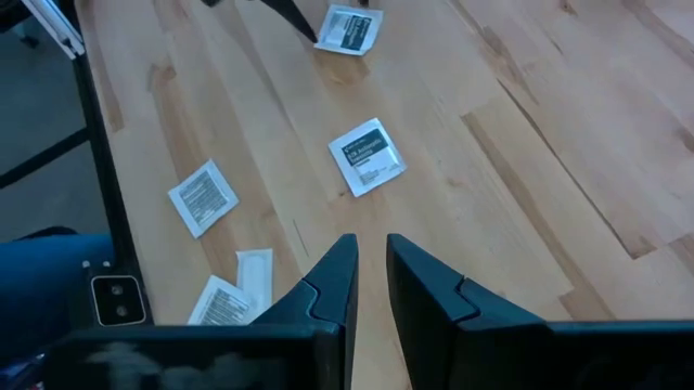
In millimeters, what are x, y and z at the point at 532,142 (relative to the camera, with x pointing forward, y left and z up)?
(277, -148, 40)

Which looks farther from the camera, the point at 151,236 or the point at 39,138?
the point at 39,138

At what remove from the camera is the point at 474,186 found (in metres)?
0.28

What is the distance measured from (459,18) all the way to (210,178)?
272mm

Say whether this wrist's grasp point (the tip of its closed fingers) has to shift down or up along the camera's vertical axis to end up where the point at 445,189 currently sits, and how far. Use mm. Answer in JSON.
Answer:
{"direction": "up", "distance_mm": 22}

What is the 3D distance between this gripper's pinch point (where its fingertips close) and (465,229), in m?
0.18

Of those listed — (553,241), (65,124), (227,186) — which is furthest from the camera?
(65,124)

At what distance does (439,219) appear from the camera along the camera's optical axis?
0.28m

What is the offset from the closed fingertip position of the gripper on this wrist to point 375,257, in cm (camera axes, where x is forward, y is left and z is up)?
(17.1, -1.4, -3.3)

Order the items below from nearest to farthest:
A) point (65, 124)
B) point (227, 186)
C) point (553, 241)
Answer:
point (553, 241) < point (227, 186) < point (65, 124)

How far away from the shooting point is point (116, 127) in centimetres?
37.4

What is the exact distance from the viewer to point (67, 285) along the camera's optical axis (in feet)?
2.07

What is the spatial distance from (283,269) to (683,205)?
11.69 inches

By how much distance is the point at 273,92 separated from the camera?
342 mm

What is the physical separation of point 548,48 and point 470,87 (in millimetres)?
72

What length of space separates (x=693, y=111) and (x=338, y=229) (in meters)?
0.28

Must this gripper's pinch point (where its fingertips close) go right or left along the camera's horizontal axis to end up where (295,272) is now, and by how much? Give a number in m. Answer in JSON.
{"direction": "left", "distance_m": 0.051}

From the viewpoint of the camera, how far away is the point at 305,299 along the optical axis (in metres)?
0.07

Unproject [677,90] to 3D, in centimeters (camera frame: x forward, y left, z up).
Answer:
(26.4, -25.1, 7.7)

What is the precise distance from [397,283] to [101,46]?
1.584 ft

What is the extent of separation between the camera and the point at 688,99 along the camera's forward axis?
0.26 m

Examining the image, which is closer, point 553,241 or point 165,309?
point 553,241

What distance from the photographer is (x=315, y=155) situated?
0.32 metres

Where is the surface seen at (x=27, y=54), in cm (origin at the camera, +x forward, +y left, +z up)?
(173.0, 156.9, 68.4)

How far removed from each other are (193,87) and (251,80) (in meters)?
0.07

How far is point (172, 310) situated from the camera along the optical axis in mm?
306

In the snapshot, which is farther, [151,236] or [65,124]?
[65,124]
